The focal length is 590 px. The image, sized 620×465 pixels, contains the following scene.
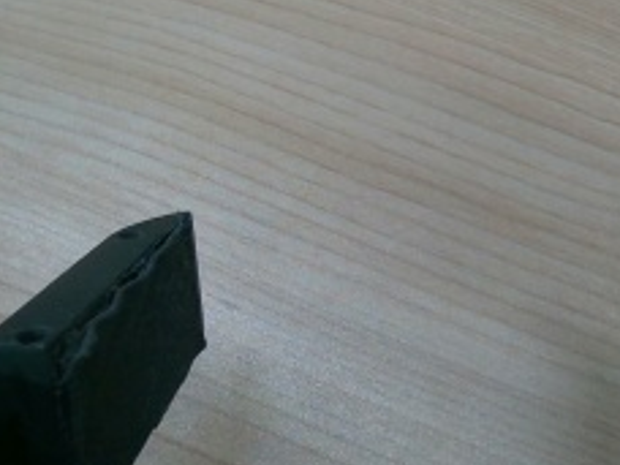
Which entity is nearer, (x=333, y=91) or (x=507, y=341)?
(x=507, y=341)

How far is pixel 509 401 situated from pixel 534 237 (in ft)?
0.123

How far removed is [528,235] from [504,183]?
0.58 inches

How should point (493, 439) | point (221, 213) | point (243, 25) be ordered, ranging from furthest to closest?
point (243, 25) → point (221, 213) → point (493, 439)

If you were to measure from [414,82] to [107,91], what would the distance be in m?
0.079

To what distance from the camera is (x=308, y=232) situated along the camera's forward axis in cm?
13.5

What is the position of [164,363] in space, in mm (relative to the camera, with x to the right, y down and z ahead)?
(-19, 18, 86)

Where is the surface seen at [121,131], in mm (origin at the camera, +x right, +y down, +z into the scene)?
(-46, -25, 152)

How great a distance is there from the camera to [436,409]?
114 millimetres

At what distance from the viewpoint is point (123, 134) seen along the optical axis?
15.2 cm

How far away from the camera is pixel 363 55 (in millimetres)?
159

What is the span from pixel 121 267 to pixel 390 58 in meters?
0.106

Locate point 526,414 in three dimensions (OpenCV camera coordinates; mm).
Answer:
(42, 36, 112)

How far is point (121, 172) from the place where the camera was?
0.146m

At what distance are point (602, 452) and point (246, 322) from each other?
2.94 inches

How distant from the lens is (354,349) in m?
0.121

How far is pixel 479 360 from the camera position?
0.118 metres

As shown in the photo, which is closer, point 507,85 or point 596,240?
point 596,240

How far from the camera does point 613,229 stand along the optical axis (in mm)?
129

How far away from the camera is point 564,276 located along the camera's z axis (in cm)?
12.5

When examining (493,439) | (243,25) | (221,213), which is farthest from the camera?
(243,25)

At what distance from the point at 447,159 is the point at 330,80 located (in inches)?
1.53

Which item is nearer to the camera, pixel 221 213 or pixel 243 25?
pixel 221 213
